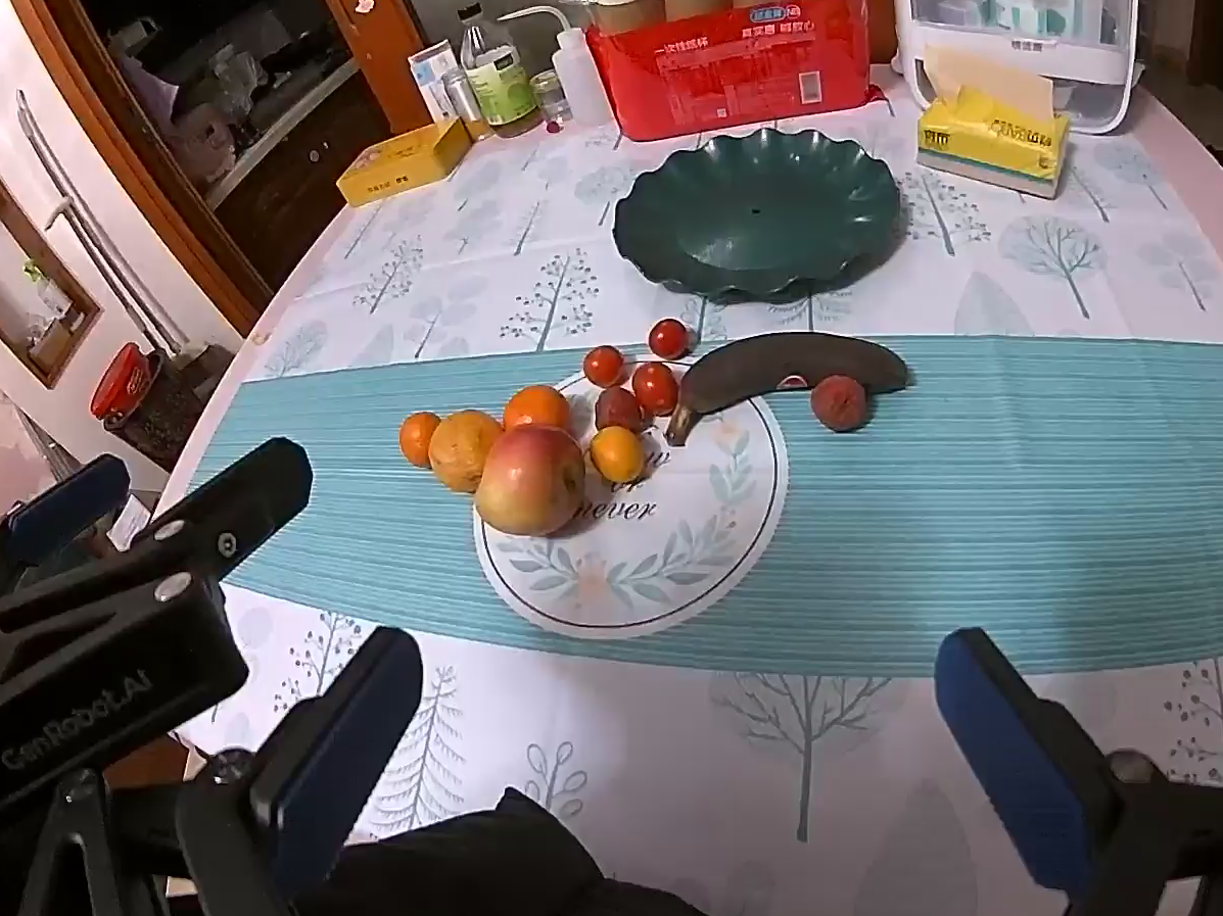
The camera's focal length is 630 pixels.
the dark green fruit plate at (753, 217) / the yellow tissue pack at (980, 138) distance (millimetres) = 220
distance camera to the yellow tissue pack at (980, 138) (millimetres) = 452
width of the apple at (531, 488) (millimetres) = 60
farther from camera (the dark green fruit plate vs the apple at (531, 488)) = dark green fruit plate
